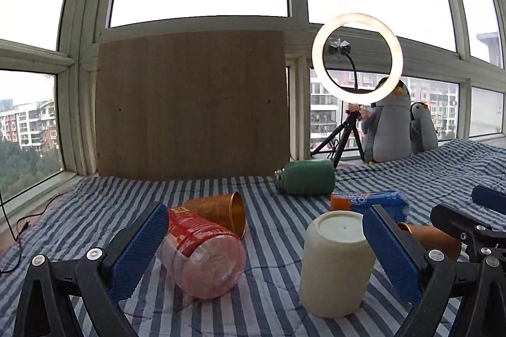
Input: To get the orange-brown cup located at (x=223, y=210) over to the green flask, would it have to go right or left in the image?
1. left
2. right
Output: 2
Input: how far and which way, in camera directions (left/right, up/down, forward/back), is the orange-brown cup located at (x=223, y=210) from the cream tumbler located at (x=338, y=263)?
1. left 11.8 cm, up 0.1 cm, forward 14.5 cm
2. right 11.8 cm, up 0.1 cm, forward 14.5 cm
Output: 1
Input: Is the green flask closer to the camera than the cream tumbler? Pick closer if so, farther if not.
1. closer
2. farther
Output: 2
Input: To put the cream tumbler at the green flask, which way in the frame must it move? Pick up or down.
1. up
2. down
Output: 1
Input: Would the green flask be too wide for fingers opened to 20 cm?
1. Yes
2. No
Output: 2
